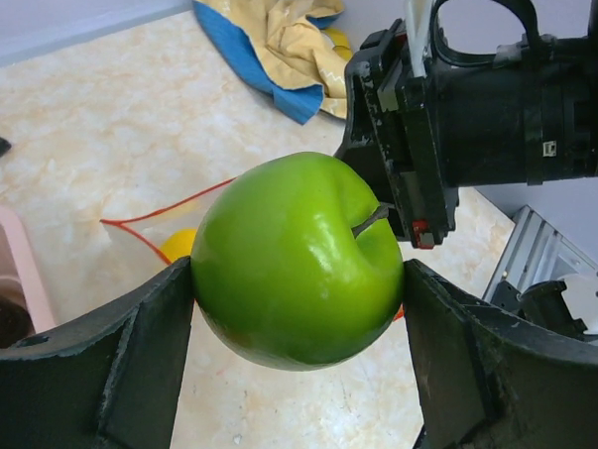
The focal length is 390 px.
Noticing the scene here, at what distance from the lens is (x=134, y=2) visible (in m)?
0.63

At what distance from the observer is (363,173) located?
0.21 metres

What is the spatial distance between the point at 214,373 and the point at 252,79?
1.505ft

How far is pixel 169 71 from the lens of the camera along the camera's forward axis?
23.60 inches

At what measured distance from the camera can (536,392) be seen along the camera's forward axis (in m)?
0.06

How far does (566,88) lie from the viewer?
0.15 m

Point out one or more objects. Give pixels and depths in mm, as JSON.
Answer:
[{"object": "glossy green apple", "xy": [299, 259], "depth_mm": 109}]

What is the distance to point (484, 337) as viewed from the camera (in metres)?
0.08

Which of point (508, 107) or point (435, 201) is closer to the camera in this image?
point (508, 107)

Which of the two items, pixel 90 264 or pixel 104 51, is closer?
pixel 90 264

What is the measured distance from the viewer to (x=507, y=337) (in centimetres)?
7.7

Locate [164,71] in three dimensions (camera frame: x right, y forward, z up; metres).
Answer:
(-0.210, 0.595, 0.237)

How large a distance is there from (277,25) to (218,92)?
0.19m

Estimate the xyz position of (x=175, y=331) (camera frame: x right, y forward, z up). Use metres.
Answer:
(-0.039, 0.122, -0.034)

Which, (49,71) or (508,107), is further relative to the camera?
(49,71)

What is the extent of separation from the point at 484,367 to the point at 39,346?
88mm

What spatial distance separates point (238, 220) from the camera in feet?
0.38

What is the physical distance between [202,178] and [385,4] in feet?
1.57
